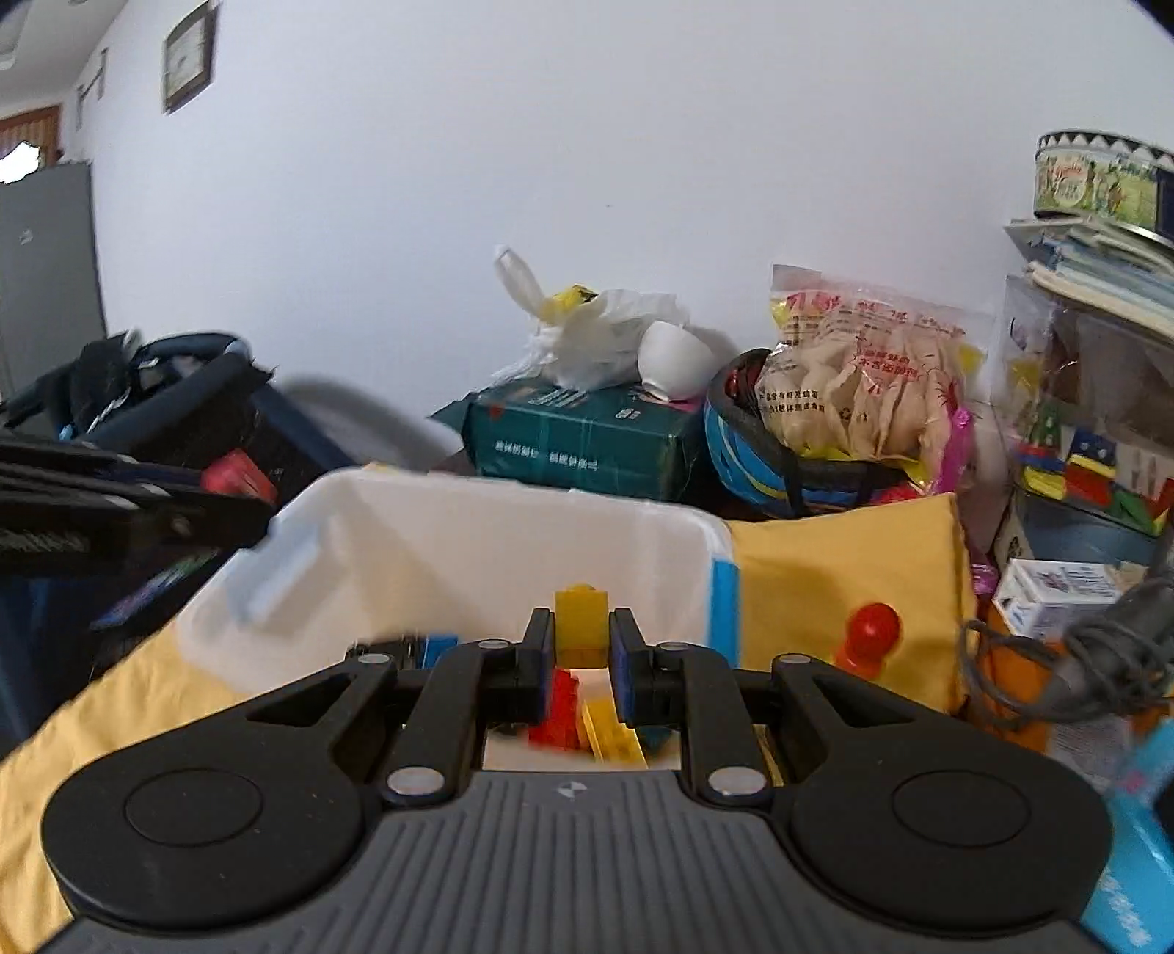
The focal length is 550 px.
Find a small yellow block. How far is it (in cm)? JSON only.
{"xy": [581, 623], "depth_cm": 13.2}
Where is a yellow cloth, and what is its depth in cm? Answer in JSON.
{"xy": [844, 573], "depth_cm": 37.1}
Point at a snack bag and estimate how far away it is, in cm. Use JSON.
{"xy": [859, 381], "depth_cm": 43.8}
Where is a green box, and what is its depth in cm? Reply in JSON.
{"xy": [587, 440], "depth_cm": 57.0}
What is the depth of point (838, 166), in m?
0.475
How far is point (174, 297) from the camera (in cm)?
116.1
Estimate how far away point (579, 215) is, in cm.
63.8
